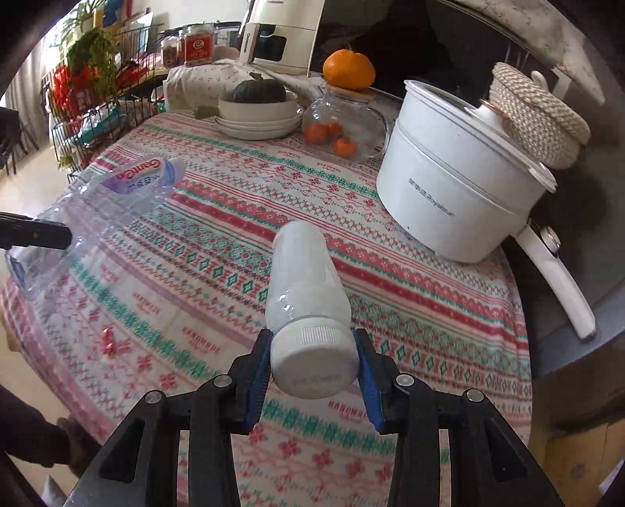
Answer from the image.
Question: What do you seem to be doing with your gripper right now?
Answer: I seem to be grasping or handling a white bottle lying on the table.

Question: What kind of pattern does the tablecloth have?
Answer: It has bands of red, green and white festive, knit-style motifs.

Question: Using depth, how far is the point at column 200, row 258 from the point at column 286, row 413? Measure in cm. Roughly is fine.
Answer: 17 cm

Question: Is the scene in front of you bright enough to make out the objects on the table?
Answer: Yes, the scene is well lit enough to see the objects on the table clearly.

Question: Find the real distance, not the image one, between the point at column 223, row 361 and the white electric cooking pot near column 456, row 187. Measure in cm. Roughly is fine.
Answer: 27 cm

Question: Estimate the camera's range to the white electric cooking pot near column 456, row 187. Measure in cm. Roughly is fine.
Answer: 20 cm

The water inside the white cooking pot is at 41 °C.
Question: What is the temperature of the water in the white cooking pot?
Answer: The water in the white cooking pot is at 41 °C.

